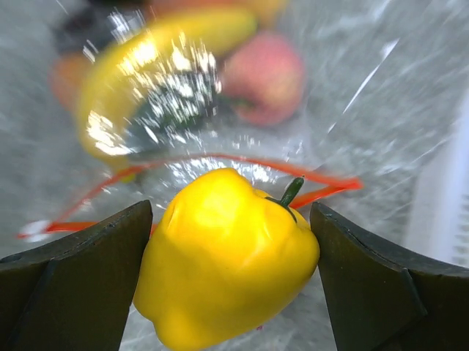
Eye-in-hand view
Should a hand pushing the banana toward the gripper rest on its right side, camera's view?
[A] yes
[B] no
[B]

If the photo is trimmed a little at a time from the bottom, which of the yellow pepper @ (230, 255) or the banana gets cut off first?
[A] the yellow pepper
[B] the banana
[A]

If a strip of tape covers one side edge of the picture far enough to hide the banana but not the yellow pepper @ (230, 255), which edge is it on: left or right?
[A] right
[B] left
[B]

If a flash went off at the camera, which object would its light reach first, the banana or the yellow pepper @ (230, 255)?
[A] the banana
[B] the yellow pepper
[B]

